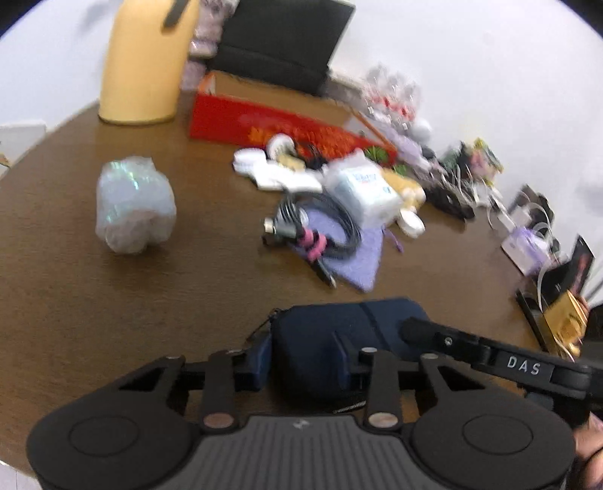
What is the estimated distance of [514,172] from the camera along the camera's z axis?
2.950 ft

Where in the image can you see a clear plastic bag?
(134,203)

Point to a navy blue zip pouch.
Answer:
(339,332)

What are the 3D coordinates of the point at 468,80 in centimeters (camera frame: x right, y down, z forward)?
(53.0, -61.4, 62.3)

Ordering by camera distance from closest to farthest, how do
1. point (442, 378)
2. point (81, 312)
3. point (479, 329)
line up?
point (442, 378) < point (81, 312) < point (479, 329)

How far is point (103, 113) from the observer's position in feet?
0.972

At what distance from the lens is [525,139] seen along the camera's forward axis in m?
0.779

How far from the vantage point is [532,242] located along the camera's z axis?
0.498 metres

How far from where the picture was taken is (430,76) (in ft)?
2.049

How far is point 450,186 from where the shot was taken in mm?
709

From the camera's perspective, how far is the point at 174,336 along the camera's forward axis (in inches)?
6.19

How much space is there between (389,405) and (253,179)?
297 mm

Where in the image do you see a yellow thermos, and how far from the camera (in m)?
(147, 60), 0.259 m

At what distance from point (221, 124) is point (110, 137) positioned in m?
0.160

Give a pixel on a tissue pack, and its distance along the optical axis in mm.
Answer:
[369,188], 298 mm

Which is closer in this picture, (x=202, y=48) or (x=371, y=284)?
(x=371, y=284)

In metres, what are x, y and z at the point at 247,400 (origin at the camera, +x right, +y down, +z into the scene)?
(-0.032, 0.075, 0.148)

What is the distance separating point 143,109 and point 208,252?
0.294 m

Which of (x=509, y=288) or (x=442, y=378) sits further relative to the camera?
(x=509, y=288)

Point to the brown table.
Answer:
(188, 301)

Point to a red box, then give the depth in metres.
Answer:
[271,124], 0.352 metres

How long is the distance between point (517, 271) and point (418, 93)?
564 mm

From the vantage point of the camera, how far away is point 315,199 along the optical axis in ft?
0.992
